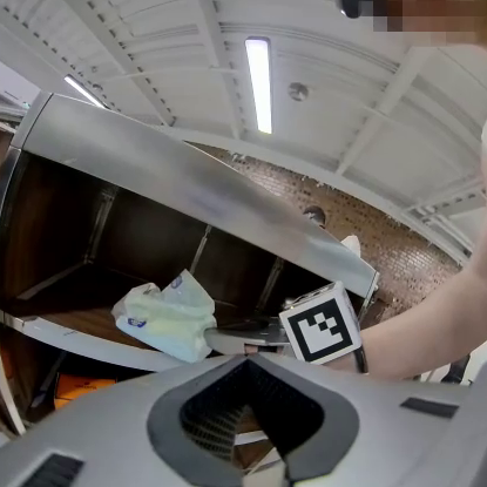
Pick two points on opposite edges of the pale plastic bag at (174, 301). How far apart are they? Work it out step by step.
Actual span ≈ 13.5 cm
Edges: (152, 347), (189, 273)
Apparent span = √((189 − 152)² + (347 − 273)²) = 83 px
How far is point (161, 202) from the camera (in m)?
0.188
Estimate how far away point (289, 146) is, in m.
2.295
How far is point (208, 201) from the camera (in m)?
0.207
